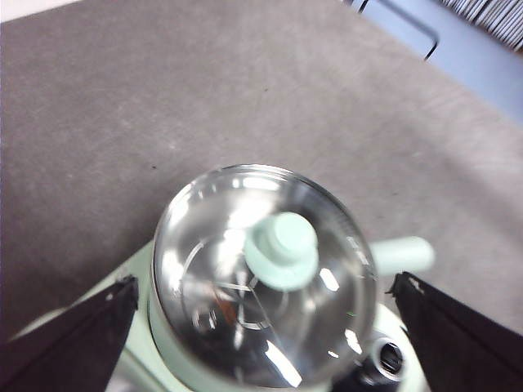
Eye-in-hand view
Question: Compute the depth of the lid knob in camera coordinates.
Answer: 0.217 m, roughly.

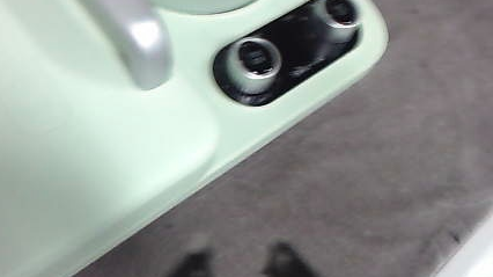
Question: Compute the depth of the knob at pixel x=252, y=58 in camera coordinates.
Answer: 0.341 m, roughly.

